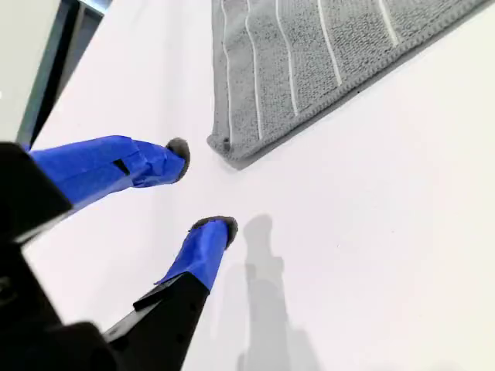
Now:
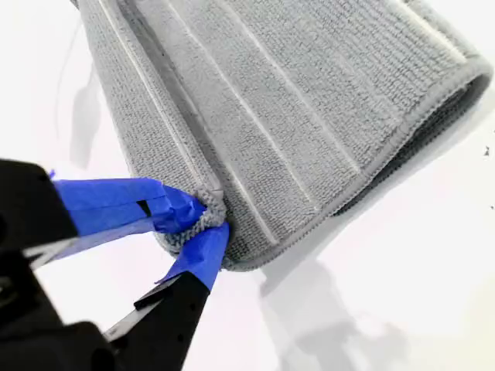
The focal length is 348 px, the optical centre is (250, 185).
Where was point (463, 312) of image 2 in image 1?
[471, 267]
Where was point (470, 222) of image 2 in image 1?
out of view
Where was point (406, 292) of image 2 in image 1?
[404, 234]
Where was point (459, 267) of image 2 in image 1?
[482, 206]
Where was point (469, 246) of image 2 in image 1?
out of view
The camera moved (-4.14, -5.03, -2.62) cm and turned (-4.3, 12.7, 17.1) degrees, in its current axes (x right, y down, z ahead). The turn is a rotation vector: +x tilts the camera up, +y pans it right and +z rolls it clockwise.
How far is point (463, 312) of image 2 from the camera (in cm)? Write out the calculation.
Match in image 1: (471, 267)
Lens distortion: small
Without the rotation = (471, 267) rotated by (4.3, -12.7, -17.1) degrees = (383, 183)
Disparity in y = 183 - 312 = -129 px
Pixels from centre = 183 - 185 = -2 px
Depth = (focal length * move down - pixels from centre * move ahead) / disparity = (348 * (-5.03) - (-2) * (-2.62)) / (-129) = (-1750.44 - 5.24) / (-129) = -1755.68 / (-129) = 13.6 cm
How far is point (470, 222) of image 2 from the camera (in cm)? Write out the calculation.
Match in image 1: out of view, so can't triangulate
Estimated depth ≈ 13.5 cm
